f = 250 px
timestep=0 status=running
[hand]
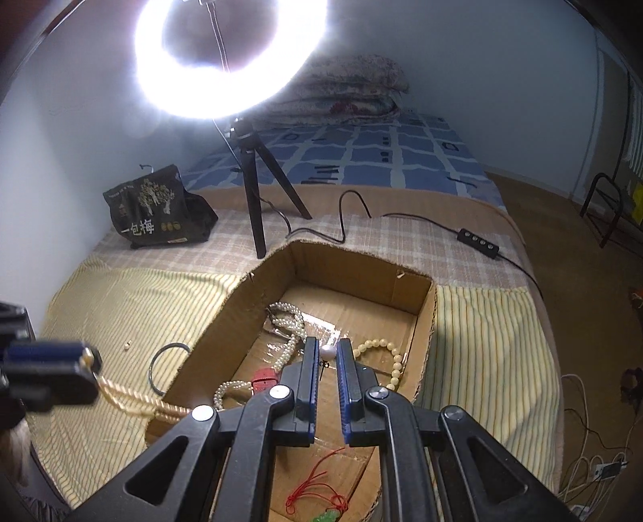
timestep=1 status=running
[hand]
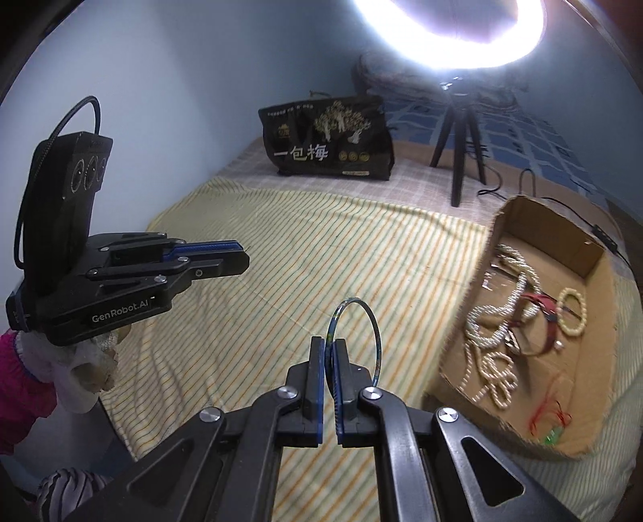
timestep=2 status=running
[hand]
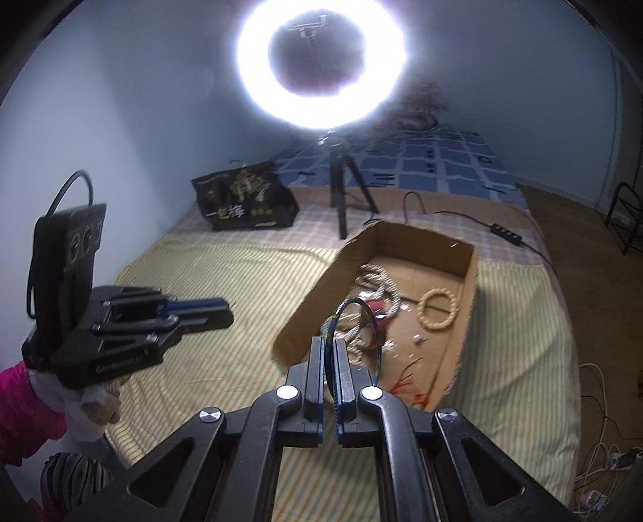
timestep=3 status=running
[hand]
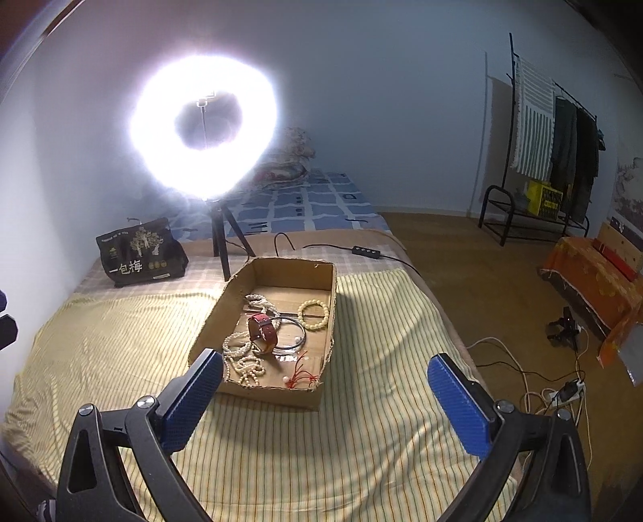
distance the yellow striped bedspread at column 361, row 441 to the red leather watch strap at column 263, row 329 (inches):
7.7
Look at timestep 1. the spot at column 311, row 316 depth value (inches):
10.1
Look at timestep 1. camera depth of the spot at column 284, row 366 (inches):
9.0
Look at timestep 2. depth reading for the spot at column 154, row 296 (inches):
6.9
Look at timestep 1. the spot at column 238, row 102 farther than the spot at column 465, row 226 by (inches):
8.9
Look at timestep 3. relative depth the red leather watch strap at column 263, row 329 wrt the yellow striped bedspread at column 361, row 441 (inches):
3.2
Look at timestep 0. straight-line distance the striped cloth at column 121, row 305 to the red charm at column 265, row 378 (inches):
13.2
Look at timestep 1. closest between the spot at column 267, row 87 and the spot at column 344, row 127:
spot at column 344, row 127
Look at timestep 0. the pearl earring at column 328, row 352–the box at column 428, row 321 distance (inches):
4.5
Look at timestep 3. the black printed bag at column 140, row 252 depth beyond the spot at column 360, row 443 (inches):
9.5
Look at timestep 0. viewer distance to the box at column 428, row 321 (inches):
7.7
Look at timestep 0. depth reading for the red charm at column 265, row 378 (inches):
7.0
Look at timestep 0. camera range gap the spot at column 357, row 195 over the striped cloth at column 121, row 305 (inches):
5.1
